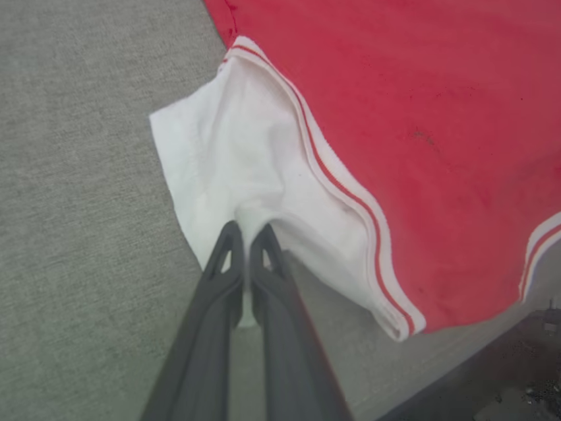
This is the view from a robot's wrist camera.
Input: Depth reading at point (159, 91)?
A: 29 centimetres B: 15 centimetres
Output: B
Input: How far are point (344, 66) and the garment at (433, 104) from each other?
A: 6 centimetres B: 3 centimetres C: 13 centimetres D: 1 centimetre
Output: A
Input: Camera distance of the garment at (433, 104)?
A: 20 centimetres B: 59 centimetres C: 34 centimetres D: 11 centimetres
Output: A
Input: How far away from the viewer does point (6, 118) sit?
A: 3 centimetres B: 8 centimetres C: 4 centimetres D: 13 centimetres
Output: D
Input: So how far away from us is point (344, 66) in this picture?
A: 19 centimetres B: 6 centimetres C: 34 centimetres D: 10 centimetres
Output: A
